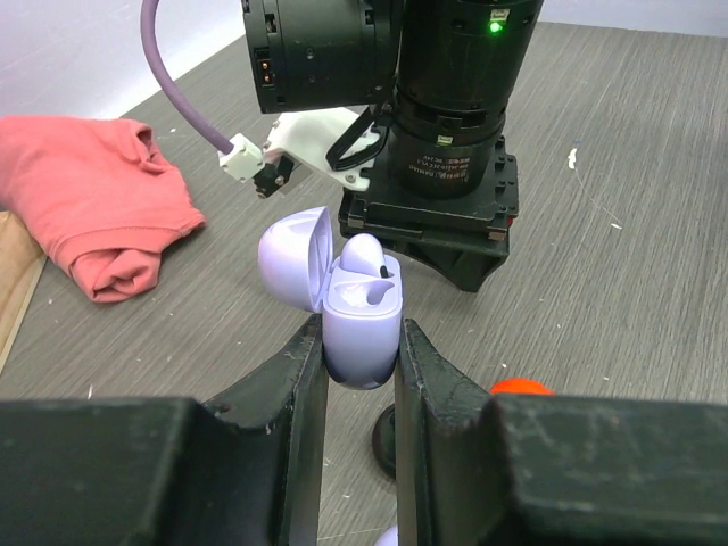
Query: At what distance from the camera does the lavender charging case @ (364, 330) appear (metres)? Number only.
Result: 0.11
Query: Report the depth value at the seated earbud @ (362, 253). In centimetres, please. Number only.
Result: 13
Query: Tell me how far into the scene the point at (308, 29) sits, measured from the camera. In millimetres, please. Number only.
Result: 158
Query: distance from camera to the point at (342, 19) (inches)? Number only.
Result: 6
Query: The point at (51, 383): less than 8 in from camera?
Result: no
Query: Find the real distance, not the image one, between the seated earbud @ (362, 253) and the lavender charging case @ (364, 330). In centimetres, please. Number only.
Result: 3
